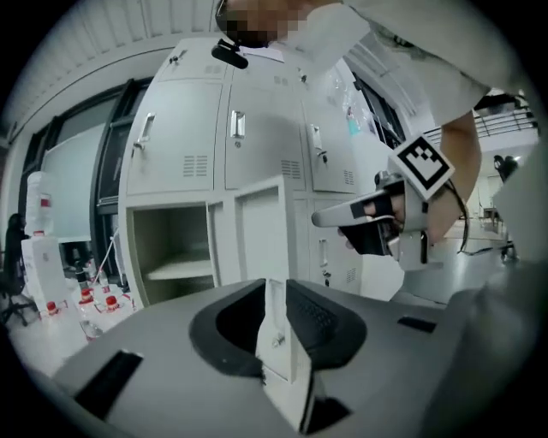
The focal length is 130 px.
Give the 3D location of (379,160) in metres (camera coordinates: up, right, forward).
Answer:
(0.249, 0.450, 0.442)

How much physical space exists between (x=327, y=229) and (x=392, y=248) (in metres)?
0.339

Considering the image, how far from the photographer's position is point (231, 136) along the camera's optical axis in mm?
341

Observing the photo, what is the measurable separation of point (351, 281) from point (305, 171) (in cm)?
53.2

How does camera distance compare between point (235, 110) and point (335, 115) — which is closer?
point (235, 110)

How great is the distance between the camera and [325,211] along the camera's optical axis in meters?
0.165

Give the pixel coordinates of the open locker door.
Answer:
(259, 236)

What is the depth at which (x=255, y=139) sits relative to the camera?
368 millimetres

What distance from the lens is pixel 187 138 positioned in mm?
294

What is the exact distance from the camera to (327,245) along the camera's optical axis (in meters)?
0.462

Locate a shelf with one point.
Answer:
[180, 269]

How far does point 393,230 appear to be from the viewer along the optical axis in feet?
0.438

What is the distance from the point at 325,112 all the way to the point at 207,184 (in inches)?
23.91

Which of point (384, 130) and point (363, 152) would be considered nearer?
point (363, 152)

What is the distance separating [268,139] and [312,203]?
261 millimetres

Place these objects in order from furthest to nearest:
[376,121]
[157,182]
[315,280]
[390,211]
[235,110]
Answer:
[376,121] → [315,280] → [235,110] → [157,182] → [390,211]

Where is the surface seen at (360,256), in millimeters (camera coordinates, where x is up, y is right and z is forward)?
(-185, 411, 543)

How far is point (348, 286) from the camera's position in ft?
1.685

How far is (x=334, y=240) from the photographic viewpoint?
47.4 cm
